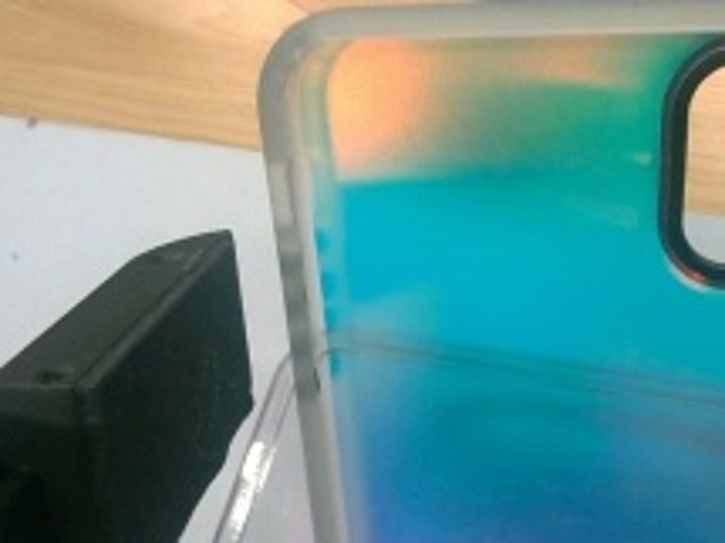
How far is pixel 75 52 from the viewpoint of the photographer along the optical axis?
328 millimetres

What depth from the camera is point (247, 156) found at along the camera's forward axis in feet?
0.803

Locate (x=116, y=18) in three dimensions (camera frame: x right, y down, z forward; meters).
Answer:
(-0.102, -0.107, 0.333)

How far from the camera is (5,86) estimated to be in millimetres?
327

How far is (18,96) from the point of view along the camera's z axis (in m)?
0.322

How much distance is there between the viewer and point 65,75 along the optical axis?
322mm

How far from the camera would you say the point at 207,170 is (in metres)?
0.246

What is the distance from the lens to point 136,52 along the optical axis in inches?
12.57

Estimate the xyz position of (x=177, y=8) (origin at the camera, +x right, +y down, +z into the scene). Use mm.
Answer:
(-76, -111, 328)

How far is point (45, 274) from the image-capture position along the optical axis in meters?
0.239

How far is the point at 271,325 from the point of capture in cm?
21.0

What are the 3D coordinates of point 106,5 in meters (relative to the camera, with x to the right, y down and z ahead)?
(-0.108, -0.115, 0.340)
